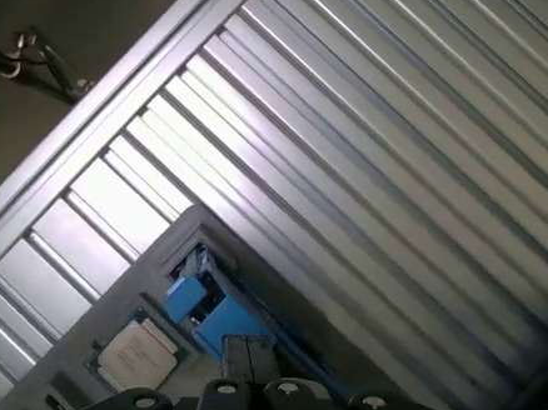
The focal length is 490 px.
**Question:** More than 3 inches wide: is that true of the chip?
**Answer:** No

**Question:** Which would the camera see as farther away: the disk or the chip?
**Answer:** I'd go with the chip.

